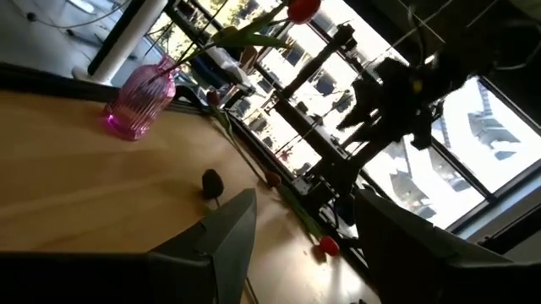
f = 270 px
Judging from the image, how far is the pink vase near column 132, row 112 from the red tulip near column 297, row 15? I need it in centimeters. 25.7 centimeters.
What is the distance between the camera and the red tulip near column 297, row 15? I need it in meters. 0.339 meters.
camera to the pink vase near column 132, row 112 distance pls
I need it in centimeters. 37.9 centimeters.
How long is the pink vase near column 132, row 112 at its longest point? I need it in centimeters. 12.7 centimeters.
